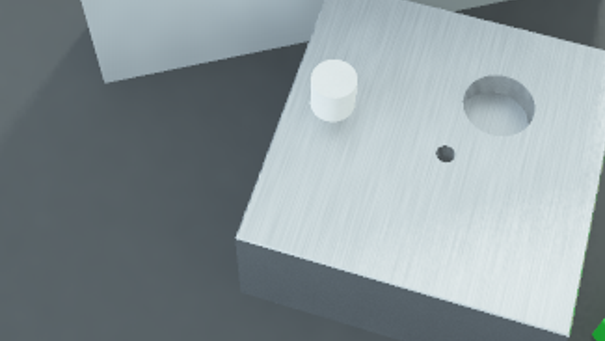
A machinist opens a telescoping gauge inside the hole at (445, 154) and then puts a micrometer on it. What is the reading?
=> 0.6 centimeters
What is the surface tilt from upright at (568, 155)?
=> 90°
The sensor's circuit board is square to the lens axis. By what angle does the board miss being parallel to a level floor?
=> 28°
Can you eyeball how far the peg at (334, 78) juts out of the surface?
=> 1.4 centimeters
